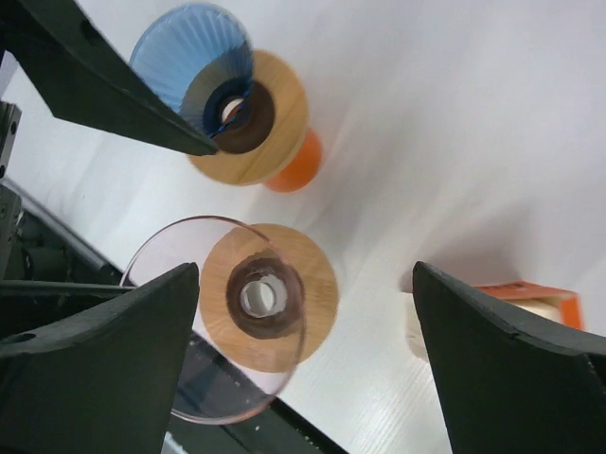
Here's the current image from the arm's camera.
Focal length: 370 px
Is the camera more than 20 inches away from point x=314, y=268? No.
Point x=209, y=67 — depth in inches? ~11.8 inches.
Report the depth value at point x=551, y=101. Give it in inches. ~15.2 inches.
